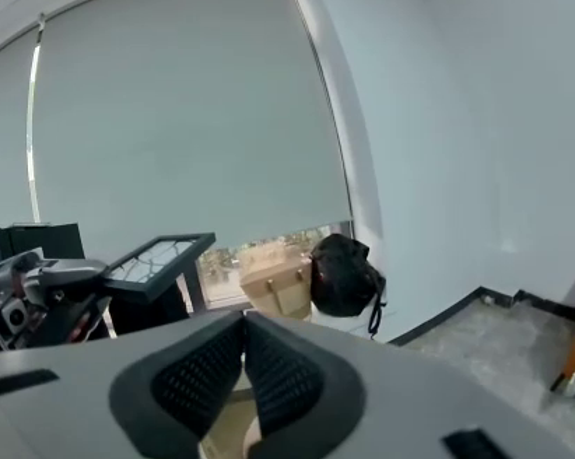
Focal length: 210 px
Seen from the camera, point (287, 265) lies at a depth of 98.5cm.
For point (114, 321) versus point (126, 249), the deeper object is point (126, 249).
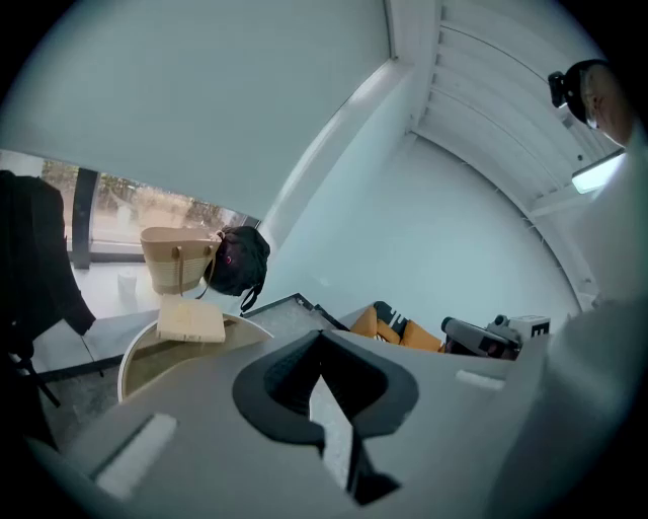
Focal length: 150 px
Seen from the camera, point (223, 280) lies at a depth of 64.0cm.
For point (403, 290) versus point (355, 157), the deeper object is point (403, 290).
